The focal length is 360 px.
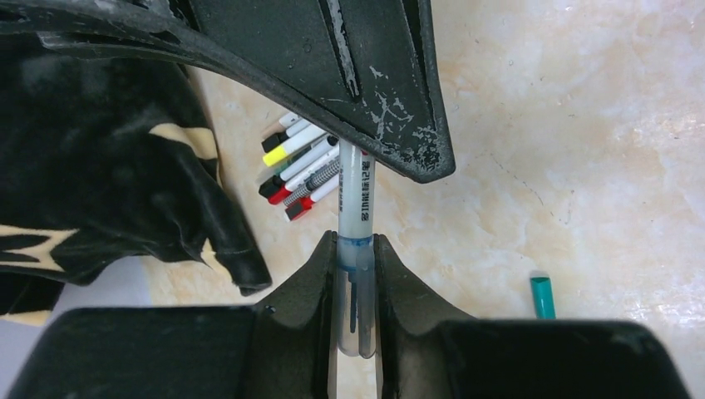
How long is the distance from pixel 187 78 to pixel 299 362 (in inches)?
16.53

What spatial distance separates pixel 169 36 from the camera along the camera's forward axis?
0.255 ft

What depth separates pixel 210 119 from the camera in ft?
1.342

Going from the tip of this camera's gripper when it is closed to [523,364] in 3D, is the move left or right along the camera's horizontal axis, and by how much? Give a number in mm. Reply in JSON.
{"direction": "right", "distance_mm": 16}

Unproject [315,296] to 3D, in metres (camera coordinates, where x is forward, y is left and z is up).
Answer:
(0.086, 0.010, -0.023)

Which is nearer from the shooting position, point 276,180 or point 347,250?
point 347,250

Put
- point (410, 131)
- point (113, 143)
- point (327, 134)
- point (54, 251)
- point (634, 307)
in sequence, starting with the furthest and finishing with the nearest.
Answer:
point (54, 251), point (113, 143), point (327, 134), point (634, 307), point (410, 131)

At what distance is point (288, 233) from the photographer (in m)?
0.373

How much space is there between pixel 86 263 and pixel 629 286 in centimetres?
53.4

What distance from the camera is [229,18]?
8.8cm

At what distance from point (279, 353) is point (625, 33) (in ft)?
0.844

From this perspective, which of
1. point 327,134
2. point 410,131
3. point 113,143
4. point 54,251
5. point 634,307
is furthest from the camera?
point 54,251

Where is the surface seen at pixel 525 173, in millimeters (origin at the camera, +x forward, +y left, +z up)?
(246, -115, 18)

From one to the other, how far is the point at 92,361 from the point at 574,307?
0.914 feet

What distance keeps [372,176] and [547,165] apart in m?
0.174

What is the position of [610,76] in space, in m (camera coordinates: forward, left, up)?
(0.213, -0.151, 0.074)

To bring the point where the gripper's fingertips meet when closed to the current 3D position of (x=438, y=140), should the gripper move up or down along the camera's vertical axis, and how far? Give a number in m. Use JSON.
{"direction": "up", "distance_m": 0.036}

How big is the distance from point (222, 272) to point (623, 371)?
0.429m

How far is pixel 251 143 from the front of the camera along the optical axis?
0.380 meters

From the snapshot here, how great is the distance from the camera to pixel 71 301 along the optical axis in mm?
480

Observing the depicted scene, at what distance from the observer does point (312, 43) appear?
93 mm

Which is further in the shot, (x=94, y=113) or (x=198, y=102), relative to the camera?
(x=198, y=102)

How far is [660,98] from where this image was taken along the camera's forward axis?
0.203 meters

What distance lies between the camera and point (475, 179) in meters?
0.265

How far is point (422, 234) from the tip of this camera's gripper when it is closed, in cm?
15.4

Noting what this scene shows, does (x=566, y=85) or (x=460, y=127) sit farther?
(x=460, y=127)

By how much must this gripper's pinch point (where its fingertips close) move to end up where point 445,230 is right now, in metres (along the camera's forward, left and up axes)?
(0.134, -0.068, -0.005)
